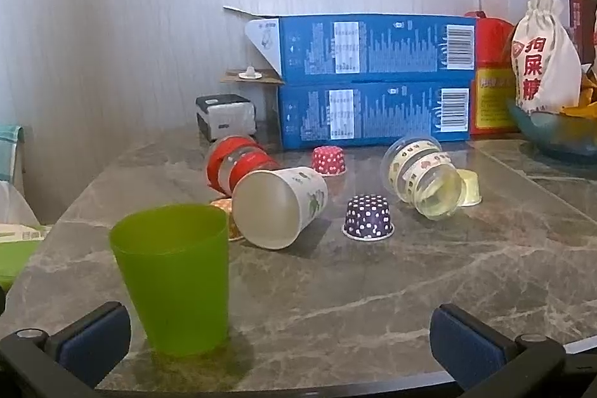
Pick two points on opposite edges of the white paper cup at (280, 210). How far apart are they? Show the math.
Real span ≈ 6.9 cm
Opposite edges: (277, 169), (283, 248)
Span in pixels = √((283 - 277)² + (248 - 169)²) = 79 px
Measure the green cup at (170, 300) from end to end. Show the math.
Real span ≈ 9.8 cm
Opposite edges: (167, 206), (173, 356)
Span in pixels = √((173 - 167)² + (356 - 206)²) = 150 px
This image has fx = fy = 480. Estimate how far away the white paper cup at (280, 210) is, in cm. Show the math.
Distance from the camera = focal length · real span / span in pixels = 480 · 6.9 / 79 = 41.9 cm
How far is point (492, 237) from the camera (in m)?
0.407
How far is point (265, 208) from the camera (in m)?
0.415
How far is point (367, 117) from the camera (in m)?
0.711
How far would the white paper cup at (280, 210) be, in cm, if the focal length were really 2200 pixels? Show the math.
Distance from the camera = focal length · real span / span in pixels = 2200 · 6.9 / 79 = 192.2 cm
